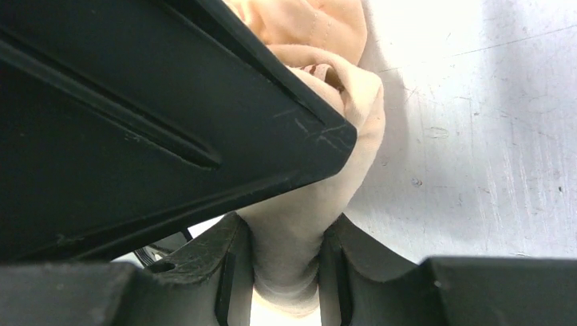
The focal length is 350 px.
<question>Please verify whether the lens is less than 50 mm from the spot at pixel (262,191).</question>
<answer>No</answer>
<question>Along the viewing direction, how far away is the spot at pixel (386,200) (millimetres)?</question>
<answer>134 mm</answer>
<question>How far into the scene is the spot at pixel (365,248), counting from the camera (millimetres)?</question>
<answer>88 mm</answer>
<question>Depth estimate for the spot at pixel (221,269), please. I need it in millimetres.</question>
<answer>76 mm</answer>
<question>I'm wondering how far the spot at pixel (520,45) is from the spot at pixel (365,248). I need it in millimetres.</question>
<answer>62 mm</answer>
